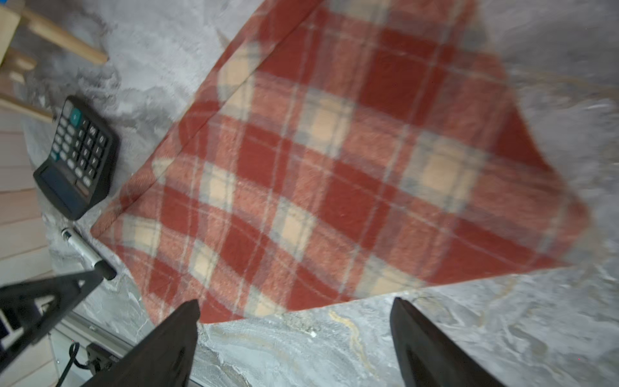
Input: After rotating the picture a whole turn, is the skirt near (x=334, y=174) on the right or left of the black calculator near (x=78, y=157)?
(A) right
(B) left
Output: A
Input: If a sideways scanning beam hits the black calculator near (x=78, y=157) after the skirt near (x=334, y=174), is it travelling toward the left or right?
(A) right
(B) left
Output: B
